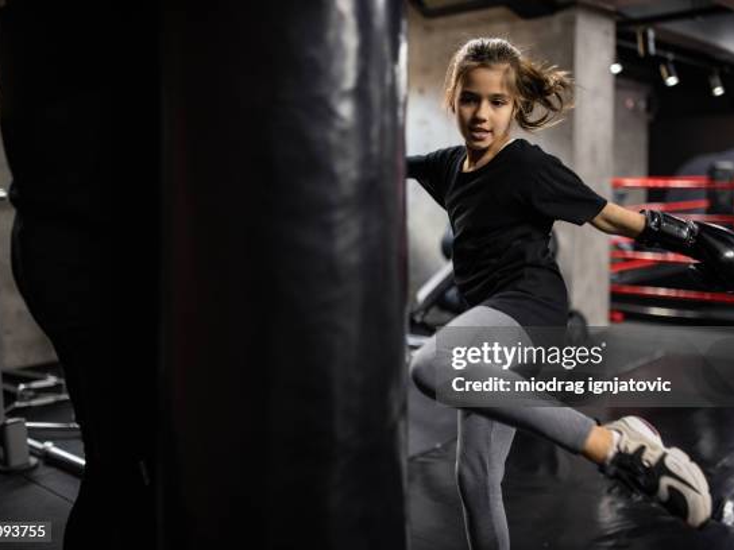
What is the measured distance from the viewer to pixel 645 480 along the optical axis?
130cm

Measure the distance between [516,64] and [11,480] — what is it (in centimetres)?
225

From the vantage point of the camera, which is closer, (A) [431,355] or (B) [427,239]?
(A) [431,355]

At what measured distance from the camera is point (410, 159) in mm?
1791

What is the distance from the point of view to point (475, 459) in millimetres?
1608

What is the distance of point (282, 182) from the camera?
97 cm

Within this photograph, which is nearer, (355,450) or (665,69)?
(355,450)

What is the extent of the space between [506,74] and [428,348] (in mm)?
578

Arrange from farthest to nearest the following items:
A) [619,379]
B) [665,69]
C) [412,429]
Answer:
1. [665,69]
2. [619,379]
3. [412,429]

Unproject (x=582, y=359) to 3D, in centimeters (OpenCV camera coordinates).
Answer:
(128, 50, 448)

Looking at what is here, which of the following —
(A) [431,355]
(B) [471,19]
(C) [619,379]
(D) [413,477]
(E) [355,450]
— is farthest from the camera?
(B) [471,19]

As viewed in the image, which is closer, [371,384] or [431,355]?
[371,384]

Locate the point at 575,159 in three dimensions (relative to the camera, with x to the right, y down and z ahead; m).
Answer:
(1.22, -0.68, 4.41)

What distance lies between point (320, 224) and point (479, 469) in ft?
2.76

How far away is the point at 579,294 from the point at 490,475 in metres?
3.18

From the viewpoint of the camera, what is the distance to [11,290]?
4.26 metres

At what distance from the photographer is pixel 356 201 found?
1.02 meters

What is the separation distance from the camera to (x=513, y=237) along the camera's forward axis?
5.03 ft

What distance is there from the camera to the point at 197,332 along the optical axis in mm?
985

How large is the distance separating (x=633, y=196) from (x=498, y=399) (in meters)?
11.2

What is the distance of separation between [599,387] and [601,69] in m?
1.94

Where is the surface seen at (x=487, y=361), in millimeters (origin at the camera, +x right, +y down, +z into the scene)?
(229, 165, 1425)

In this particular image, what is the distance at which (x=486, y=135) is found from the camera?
154cm
